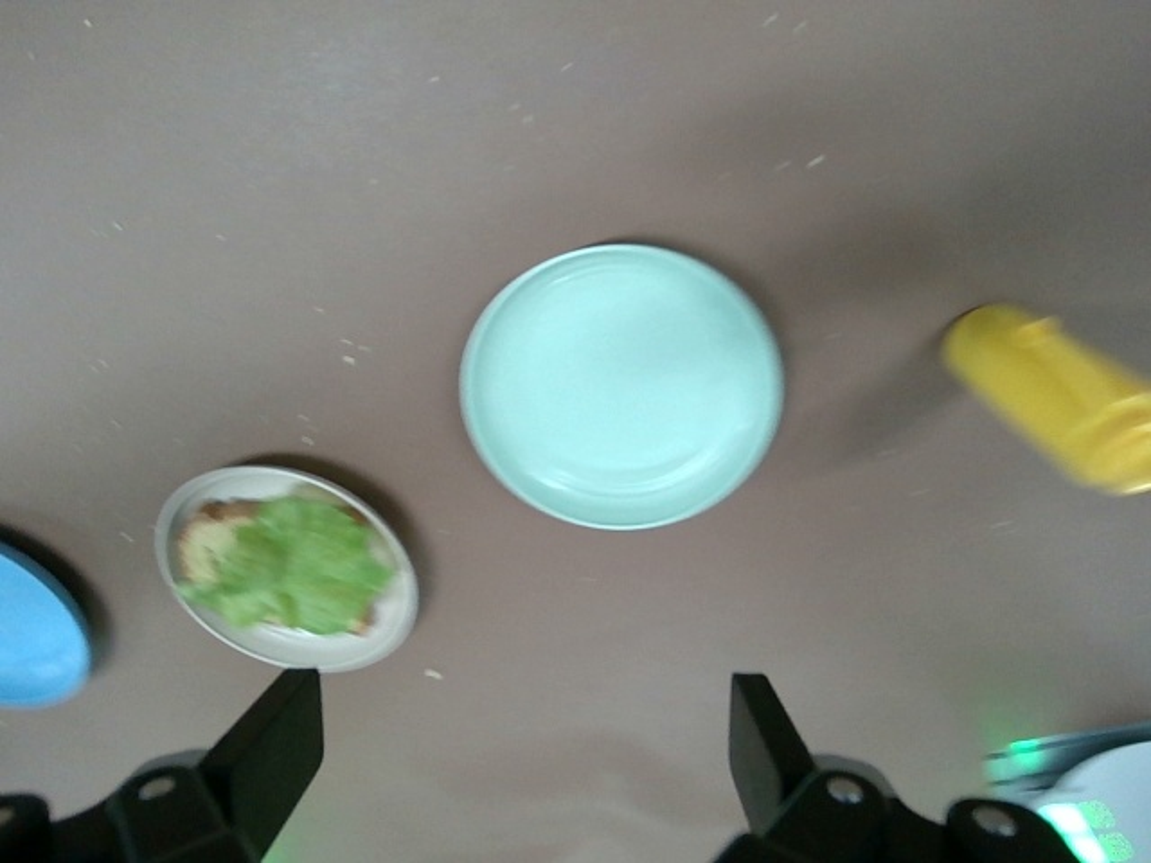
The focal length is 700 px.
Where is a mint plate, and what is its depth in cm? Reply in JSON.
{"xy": [621, 387], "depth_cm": 46.5}
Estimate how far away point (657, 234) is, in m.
0.422
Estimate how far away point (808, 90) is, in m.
0.378
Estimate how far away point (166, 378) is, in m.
0.494
